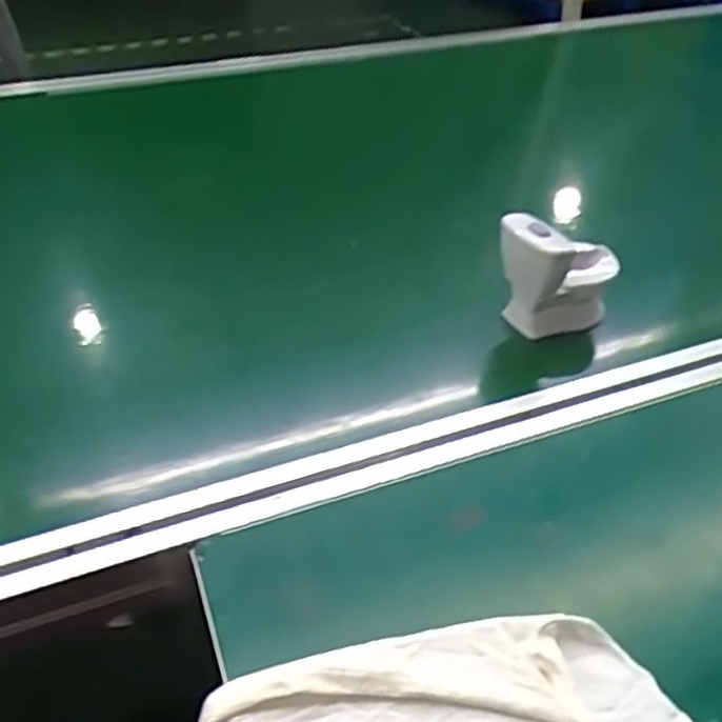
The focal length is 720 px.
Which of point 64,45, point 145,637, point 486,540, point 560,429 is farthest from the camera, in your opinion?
point 64,45

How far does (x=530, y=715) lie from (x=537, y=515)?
0.727ft

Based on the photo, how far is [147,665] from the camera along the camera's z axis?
808 mm

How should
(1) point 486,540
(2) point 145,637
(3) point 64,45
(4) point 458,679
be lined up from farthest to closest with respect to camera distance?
(3) point 64,45
(2) point 145,637
(1) point 486,540
(4) point 458,679

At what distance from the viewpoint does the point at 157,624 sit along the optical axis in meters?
0.793

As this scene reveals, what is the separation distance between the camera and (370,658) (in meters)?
0.377

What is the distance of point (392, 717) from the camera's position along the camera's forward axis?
0.364 metres

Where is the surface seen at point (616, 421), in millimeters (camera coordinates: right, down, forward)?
(189, 45, 533)

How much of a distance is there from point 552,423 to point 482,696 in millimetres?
215

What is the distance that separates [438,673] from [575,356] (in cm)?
32.8

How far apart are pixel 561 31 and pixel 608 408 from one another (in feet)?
3.039

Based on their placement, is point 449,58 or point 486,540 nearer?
point 486,540

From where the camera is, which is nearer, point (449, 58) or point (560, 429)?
point (560, 429)

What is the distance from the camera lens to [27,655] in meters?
0.776

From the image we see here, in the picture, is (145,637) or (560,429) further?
(145,637)

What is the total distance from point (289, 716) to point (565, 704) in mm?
141

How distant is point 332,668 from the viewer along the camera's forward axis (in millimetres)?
371

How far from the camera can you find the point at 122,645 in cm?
79.7

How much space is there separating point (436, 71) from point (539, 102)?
0.254 metres

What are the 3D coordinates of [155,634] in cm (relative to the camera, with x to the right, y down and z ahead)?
(-22.7, 30.1, 79.3)

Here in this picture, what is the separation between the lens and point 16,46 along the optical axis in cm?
152.1

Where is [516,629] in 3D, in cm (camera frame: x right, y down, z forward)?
(8.5, 14.7, 39.4)

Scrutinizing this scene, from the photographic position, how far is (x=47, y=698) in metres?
0.794
